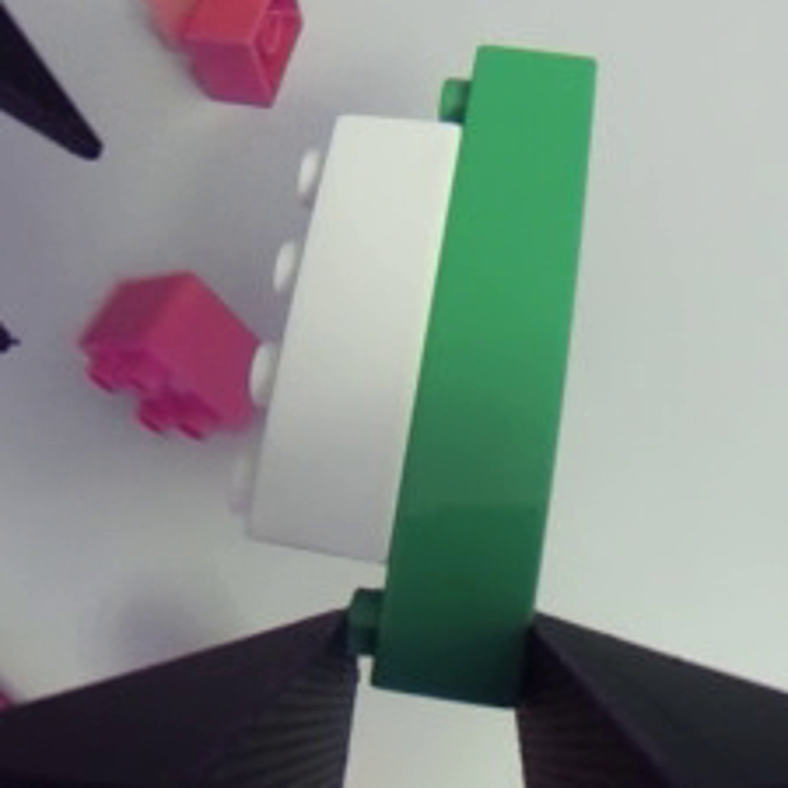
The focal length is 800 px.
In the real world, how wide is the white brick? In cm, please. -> approx. 2.2 cm
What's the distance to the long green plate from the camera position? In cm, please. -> approx. 11.9 cm
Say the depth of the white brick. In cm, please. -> approx. 12.1 cm
